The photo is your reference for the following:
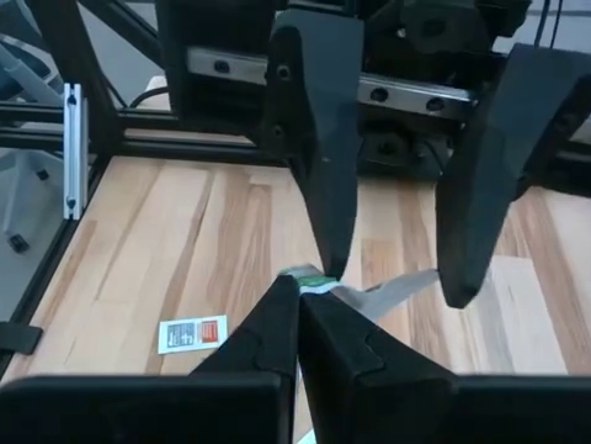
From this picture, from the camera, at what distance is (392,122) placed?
0.165 metres

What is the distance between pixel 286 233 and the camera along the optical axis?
442 millimetres

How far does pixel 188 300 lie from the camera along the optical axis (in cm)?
38.7

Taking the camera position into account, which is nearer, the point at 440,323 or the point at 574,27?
the point at 440,323

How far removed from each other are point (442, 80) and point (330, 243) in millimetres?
87

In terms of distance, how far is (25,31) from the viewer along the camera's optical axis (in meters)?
1.046

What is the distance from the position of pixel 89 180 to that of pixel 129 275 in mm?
152

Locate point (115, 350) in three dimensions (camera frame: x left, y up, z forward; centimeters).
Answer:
(16.6, -11.8, 35.2)

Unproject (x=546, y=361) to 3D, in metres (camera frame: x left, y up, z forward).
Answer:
(-0.219, -0.123, 0.370)

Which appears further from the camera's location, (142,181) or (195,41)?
(142,181)

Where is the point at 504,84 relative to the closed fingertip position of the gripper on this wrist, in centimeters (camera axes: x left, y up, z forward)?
(-6.0, 5.9, 1.2)

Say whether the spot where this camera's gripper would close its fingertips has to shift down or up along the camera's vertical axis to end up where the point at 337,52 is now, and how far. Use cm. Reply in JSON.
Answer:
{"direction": "up", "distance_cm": 7.0}

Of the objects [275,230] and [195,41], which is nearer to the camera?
[195,41]

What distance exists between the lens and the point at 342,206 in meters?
0.107

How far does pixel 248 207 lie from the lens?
46.1cm

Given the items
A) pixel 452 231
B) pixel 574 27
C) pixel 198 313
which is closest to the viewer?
pixel 452 231

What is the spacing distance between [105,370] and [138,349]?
3.3cm

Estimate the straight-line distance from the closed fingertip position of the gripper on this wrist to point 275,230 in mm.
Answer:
336

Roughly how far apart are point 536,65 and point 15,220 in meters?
1.729

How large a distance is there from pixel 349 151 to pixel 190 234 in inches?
13.68

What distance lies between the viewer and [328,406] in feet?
0.245

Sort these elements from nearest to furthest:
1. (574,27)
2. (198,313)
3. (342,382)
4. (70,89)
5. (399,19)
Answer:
(342,382)
(399,19)
(198,313)
(70,89)
(574,27)

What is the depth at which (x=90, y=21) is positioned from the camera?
1.285 feet

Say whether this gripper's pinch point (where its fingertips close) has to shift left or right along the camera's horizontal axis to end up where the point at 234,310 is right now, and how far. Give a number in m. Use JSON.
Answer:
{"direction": "left", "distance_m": 0.060}

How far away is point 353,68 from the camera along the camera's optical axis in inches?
4.85

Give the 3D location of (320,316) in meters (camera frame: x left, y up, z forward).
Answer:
(-0.005, -0.019, 0.081)

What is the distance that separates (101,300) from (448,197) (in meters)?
0.358
